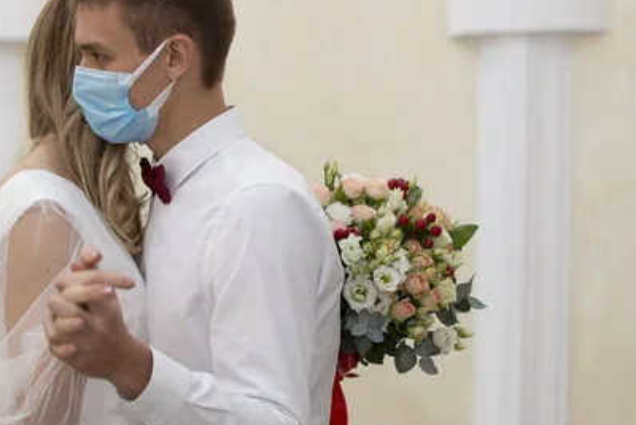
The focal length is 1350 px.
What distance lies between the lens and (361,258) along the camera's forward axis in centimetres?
268

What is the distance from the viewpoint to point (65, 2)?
2.56 m

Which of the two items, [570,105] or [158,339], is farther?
[570,105]

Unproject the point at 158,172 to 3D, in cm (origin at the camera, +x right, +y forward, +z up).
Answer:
(-28, 235, 7)

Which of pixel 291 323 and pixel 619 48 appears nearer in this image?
pixel 291 323

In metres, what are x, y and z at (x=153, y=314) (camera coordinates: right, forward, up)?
(-0.28, 2.27, -0.17)

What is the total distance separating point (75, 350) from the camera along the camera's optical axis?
181 cm

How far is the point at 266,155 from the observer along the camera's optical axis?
233cm

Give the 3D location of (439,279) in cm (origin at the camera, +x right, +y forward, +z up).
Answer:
(25, 279, -14)

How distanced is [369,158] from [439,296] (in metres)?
1.49

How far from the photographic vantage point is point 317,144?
4.23 m

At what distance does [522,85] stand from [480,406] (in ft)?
3.23

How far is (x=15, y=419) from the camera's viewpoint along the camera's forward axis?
219 cm

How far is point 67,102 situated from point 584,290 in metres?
2.08

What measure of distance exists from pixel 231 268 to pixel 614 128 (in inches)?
89.3

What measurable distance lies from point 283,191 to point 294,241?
0.27ft

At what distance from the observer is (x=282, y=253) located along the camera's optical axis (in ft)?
6.92

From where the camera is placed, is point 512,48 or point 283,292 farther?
point 512,48

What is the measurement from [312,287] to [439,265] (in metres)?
0.69

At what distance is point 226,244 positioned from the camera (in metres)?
2.13

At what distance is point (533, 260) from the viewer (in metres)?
4.09
